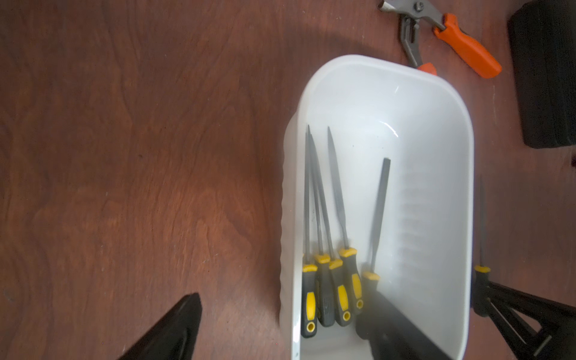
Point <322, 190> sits 0.21 meters from the camera.
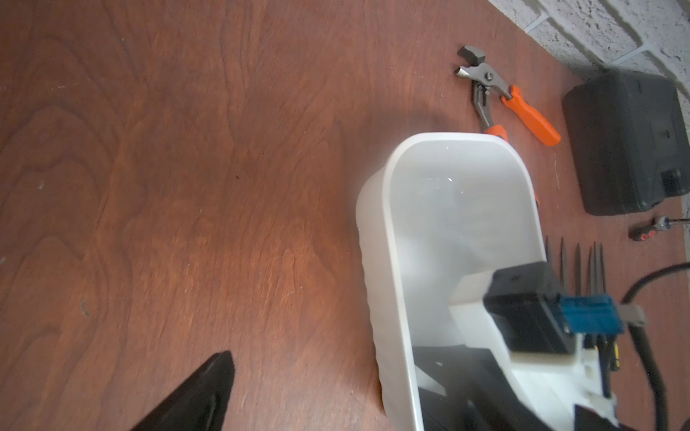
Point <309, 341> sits 0.20 meters from the camera.
